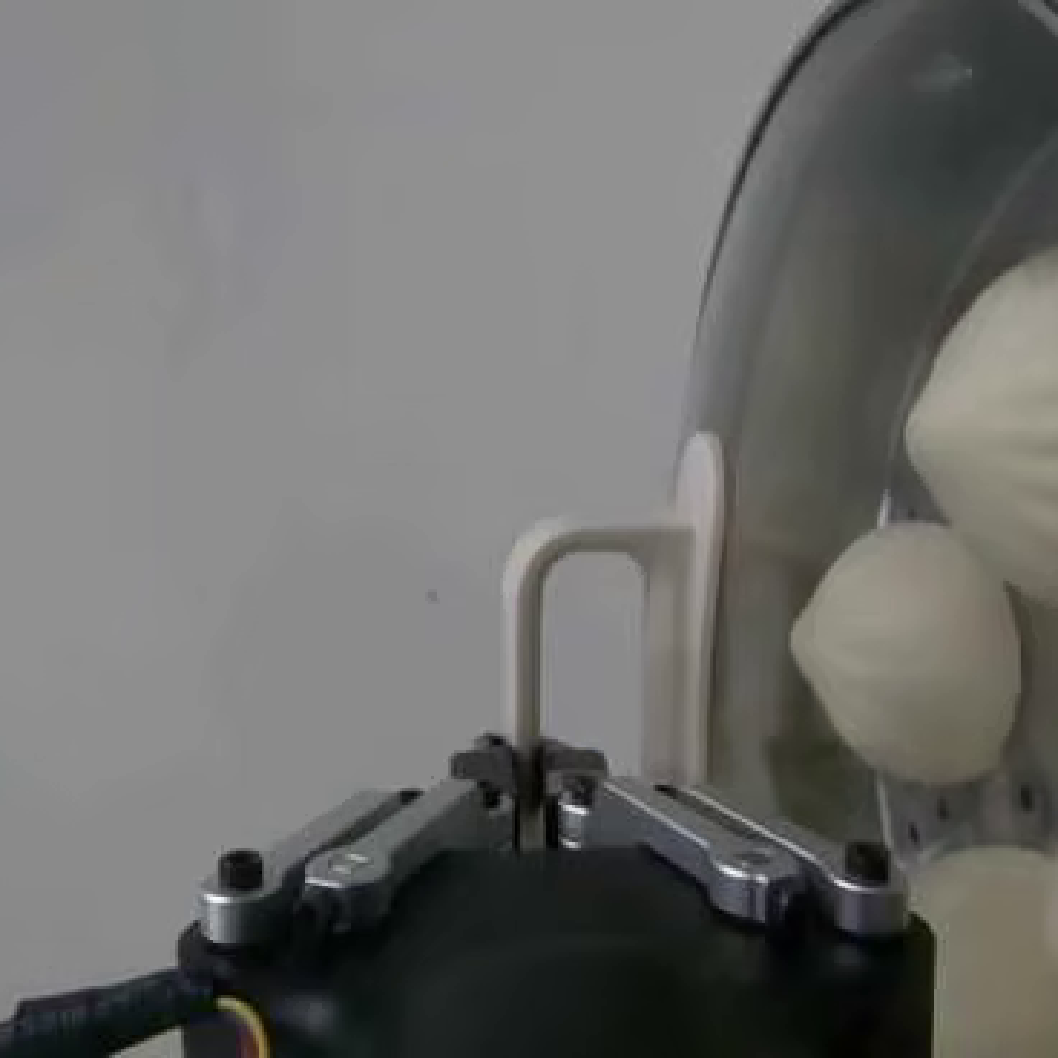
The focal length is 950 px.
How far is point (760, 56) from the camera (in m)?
0.499
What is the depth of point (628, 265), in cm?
52.3
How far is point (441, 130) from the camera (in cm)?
51.0
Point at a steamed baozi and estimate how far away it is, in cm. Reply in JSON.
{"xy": [904, 633], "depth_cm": 25.4}
